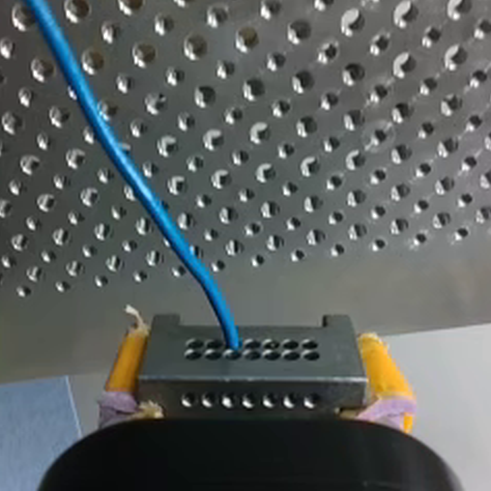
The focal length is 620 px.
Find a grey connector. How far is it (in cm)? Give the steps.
Pixel: (249, 367)
Endpoints: (139, 366), (363, 366)
Size in pixels = 363 - 139 = 224 px
Real size ~ 4.0 cm
Depth = focal length * real size / size in pixels = 620 * 4.0 / 224 = 11.1 cm
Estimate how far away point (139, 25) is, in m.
0.234
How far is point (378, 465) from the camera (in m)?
0.077
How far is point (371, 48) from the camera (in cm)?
24.3
